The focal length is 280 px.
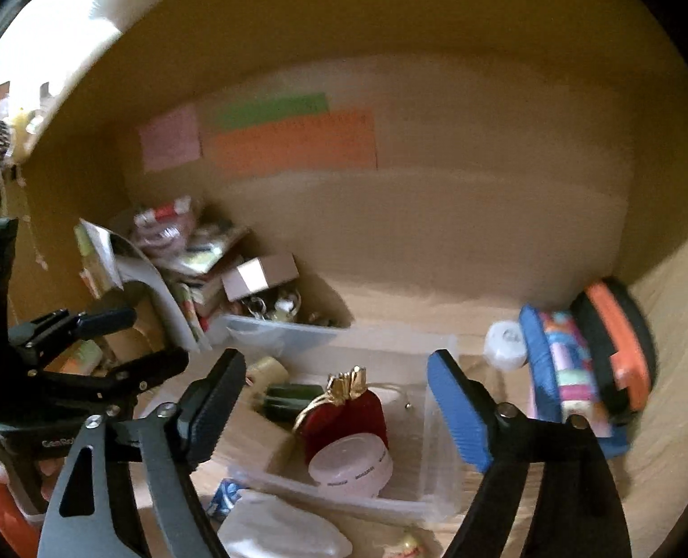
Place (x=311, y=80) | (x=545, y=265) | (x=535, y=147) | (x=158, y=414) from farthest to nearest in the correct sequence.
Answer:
(x=545, y=265)
(x=311, y=80)
(x=535, y=147)
(x=158, y=414)

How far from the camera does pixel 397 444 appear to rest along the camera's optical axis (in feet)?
0.748

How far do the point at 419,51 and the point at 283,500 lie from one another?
439 millimetres

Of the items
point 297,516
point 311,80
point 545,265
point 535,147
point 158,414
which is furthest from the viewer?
point 545,265

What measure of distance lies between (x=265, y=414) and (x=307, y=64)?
1.203 ft

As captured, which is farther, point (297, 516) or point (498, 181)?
point (498, 181)

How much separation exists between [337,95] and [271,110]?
0.081 meters

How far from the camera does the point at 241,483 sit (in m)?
0.187

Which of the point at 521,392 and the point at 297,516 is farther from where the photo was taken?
the point at 521,392

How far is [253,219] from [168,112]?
22.6 centimetres

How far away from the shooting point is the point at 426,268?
322 mm

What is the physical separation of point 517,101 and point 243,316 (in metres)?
0.399

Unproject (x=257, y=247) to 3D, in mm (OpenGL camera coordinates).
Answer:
(-123, 45, -377)

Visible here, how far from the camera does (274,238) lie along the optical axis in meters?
0.363

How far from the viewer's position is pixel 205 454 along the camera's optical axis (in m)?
0.062

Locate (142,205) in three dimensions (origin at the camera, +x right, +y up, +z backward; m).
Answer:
(-0.374, 0.139, -0.402)

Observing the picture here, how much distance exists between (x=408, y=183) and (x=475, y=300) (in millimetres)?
167

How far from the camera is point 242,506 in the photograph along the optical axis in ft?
0.501

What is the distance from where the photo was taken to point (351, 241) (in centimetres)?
33.3

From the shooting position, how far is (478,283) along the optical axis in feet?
1.013

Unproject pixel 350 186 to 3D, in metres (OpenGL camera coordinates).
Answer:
(0.007, 0.104, -0.298)

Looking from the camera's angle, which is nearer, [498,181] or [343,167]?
[498,181]

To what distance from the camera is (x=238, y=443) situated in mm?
181
